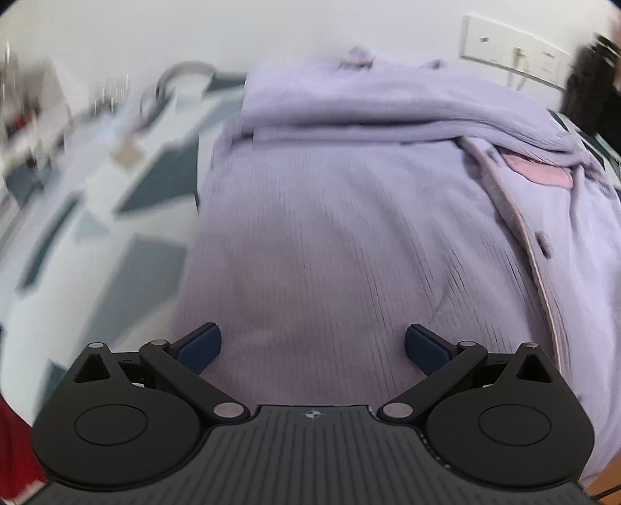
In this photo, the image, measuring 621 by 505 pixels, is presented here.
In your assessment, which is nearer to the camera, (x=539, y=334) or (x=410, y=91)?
(x=539, y=334)

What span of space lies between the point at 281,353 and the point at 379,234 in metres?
0.103

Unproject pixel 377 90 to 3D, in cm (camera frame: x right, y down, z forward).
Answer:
(7.6, -19.7, 29.6)

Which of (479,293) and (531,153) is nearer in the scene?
(479,293)

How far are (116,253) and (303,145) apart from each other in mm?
209

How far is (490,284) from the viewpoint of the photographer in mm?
157

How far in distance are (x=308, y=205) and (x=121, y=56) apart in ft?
1.977

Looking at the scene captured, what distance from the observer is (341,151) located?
0.267 metres

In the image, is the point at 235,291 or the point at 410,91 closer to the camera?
the point at 235,291

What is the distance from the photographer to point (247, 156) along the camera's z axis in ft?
0.893

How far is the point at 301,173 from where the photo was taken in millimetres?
248

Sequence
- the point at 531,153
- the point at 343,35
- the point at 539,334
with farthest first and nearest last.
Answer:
the point at 343,35 → the point at 531,153 → the point at 539,334

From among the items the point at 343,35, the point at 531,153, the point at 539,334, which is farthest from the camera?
the point at 343,35

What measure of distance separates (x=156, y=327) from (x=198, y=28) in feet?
1.790

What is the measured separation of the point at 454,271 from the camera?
16.8cm

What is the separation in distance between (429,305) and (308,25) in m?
0.515

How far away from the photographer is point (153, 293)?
19.3 centimetres

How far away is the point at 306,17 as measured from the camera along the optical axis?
38.9 centimetres

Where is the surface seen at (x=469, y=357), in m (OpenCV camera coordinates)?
(0.052, 0.033, 0.082)

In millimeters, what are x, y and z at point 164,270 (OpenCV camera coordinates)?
(-114, 9, 206)

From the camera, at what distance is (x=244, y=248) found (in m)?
0.196

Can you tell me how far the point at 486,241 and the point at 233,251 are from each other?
0.575 ft

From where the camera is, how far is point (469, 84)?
0.945 ft
